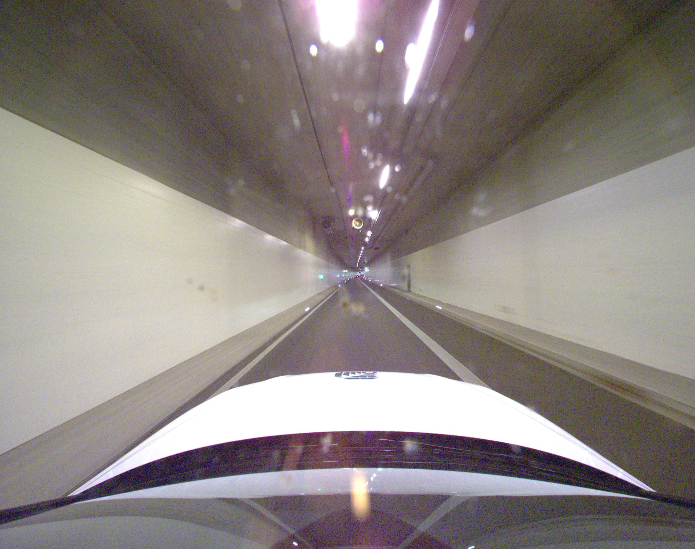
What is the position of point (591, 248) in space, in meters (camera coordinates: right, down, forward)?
(4.47, -0.45, 4.87)

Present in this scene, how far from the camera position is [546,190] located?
593cm

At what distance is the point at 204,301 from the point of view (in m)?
5.32

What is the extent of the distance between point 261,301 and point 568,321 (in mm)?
8075

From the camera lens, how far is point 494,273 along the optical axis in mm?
8285

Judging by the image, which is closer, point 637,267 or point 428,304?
point 637,267

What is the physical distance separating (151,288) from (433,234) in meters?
13.2

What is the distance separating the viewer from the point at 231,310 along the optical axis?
6.43 metres

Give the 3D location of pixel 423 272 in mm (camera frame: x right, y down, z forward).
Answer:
(4635, -32, 16868)

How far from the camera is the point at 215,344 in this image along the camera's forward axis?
222 inches

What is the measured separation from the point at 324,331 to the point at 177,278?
3817 mm

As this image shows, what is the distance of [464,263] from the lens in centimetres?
1054

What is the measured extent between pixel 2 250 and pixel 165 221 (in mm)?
2095

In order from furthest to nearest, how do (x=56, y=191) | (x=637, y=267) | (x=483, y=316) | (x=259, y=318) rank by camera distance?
(x=483, y=316) → (x=259, y=318) → (x=637, y=267) → (x=56, y=191)

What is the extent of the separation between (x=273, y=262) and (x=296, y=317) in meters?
2.21

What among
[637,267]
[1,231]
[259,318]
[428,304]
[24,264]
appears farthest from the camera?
[428,304]

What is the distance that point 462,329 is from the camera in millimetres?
7090

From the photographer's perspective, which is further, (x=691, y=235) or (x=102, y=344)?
(x=691, y=235)

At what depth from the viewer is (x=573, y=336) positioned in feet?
17.6

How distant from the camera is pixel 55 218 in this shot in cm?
271

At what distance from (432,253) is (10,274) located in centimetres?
1472

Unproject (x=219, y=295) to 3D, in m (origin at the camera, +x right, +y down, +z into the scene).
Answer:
(-3.03, 0.49, 5.92)

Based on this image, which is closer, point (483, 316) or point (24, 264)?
point (24, 264)
